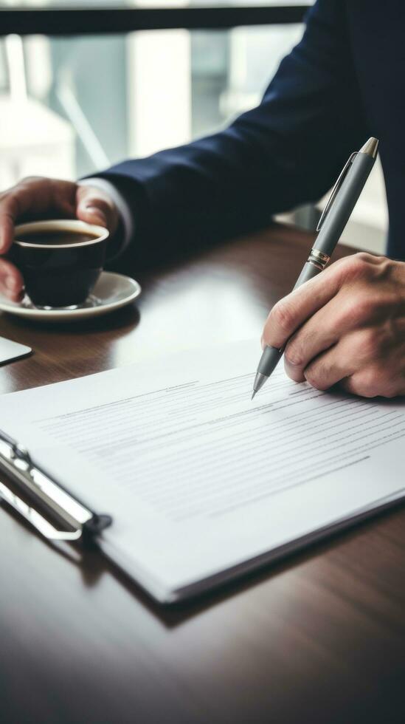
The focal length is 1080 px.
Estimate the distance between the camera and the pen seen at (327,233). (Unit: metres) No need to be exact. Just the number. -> 0.54
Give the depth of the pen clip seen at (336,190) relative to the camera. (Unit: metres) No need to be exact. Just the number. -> 0.56
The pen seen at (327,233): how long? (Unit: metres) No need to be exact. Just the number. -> 0.14
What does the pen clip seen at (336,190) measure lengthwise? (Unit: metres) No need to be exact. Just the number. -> 0.05
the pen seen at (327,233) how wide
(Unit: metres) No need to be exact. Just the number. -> 0.01
